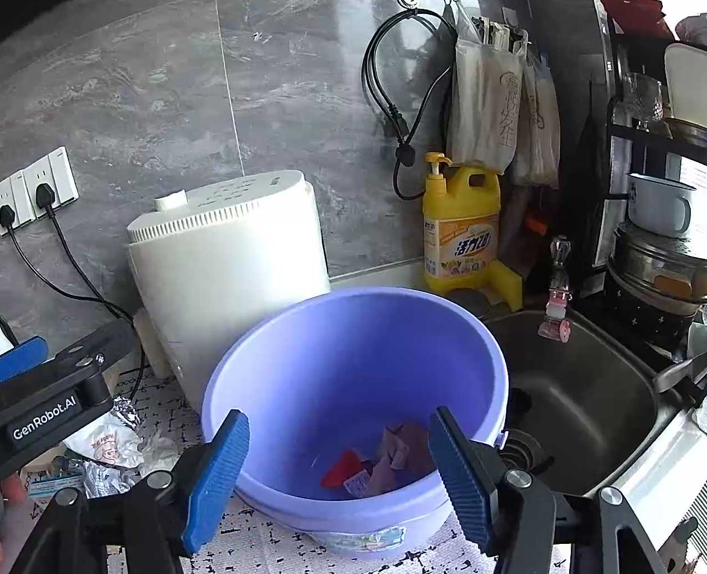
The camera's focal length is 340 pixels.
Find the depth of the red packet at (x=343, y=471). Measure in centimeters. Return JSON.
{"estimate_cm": 28.3}
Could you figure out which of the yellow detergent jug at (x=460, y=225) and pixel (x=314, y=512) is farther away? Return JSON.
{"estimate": "yellow detergent jug at (x=460, y=225)"}
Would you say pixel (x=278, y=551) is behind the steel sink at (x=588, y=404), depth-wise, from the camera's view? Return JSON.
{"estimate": false}
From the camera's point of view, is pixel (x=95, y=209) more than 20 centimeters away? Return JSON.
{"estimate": true}
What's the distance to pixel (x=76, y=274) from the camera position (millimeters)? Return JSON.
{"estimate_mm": 420}
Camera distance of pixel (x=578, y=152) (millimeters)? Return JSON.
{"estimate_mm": 488}
